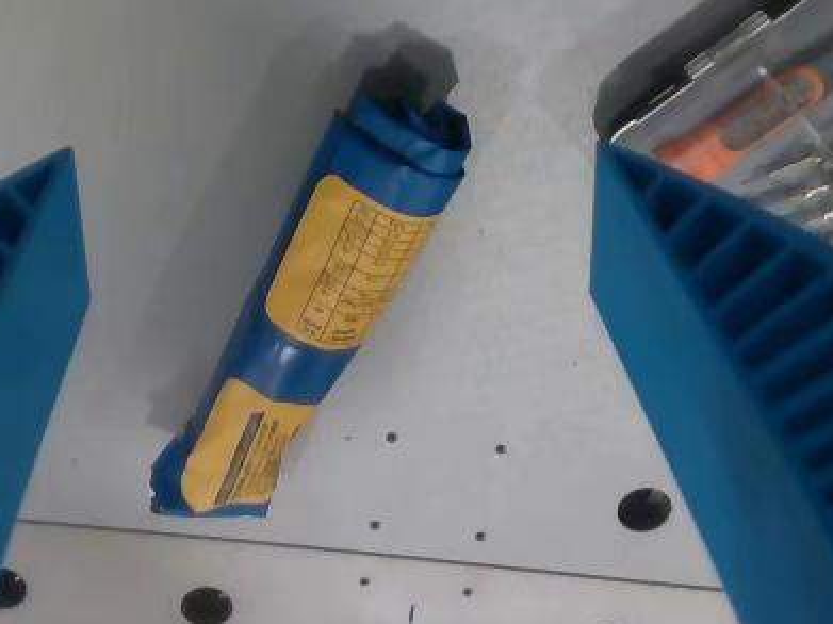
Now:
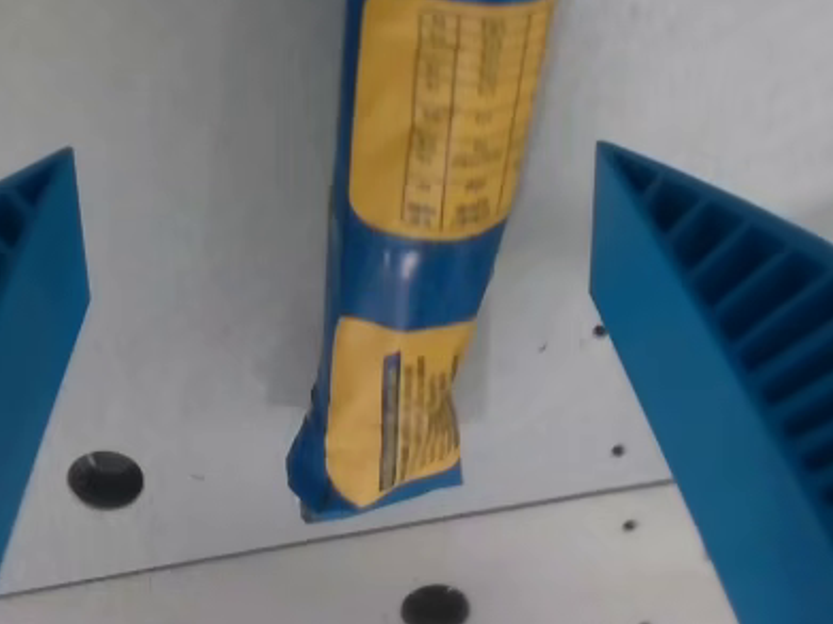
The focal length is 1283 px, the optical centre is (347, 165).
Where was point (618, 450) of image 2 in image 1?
[375, 525]
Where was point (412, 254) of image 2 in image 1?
[294, 350]
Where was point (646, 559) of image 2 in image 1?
[368, 608]
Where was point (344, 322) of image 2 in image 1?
[232, 381]
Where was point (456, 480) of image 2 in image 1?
[262, 513]
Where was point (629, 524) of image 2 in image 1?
[364, 580]
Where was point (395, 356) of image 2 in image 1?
[259, 414]
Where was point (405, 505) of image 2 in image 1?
[222, 521]
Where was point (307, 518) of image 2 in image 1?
[155, 510]
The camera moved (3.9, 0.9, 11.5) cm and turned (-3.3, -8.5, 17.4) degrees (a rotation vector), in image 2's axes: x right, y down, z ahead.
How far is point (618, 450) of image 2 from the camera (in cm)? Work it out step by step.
Same point in image 1: (375, 525)
Lens distortion: small
Corrected for the turn = (375, 525) rotated by (3.3, 8.5, -17.4) degrees = (660, 400)
Disparity in y = 400 - 450 = -50 px
Pixels from centre = 400 - 165 = 235 px
Depth = (focal length × move down - pixels from centre × move ahead) / disparity = (1283 × 0.9 - 235 × 11.5) / (-50) = (1154.7 - 2702.5) / (-50) = -1547.8 / (-50) = 31.0 cm
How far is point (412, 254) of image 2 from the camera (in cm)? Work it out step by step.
Same point in image 1: (294, 350)
Lens distortion: small
Corrected for the turn = (294, 350) rotated by (3.3, 8.5, -17.4) degrees = (529, 256)
Disparity in x = 529 - 412 = 117 px
Pixels from centre = 529 - 347 = 182 px
Depth = (focal length × move right - pixels from centre × move ahead) / disparity = (1283 × 3.9 - 182 × 11.5) / 117 = (5003.7 - 2093) / 117 = 2910.7 / 117 = 24.9 cm
